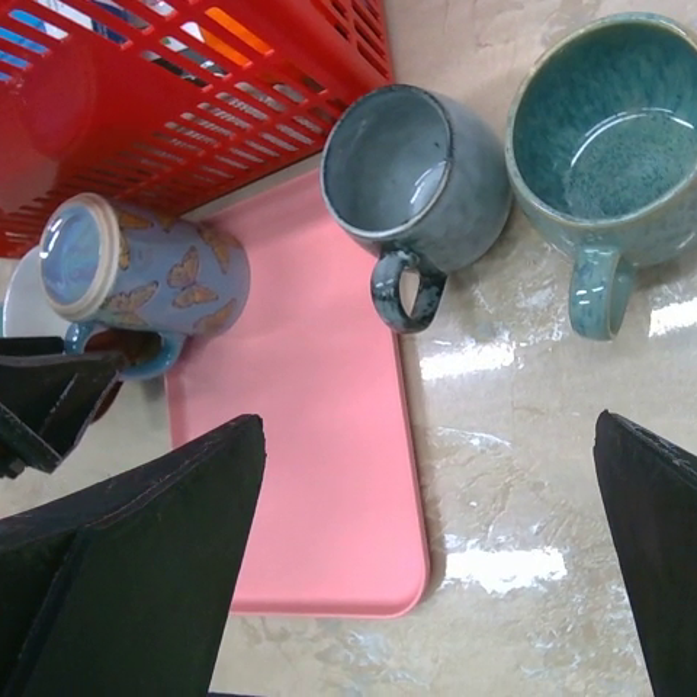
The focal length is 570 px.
Suppose a grasp at the current spot misses the teal glazed mug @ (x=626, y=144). Seen from the camera, which side of the teal glazed mug did the empty grasp land on, left or right?
left
Where would you grab the teal glazed mug, its right or left side, to pull it out toward the nearest side edge of the image?
right
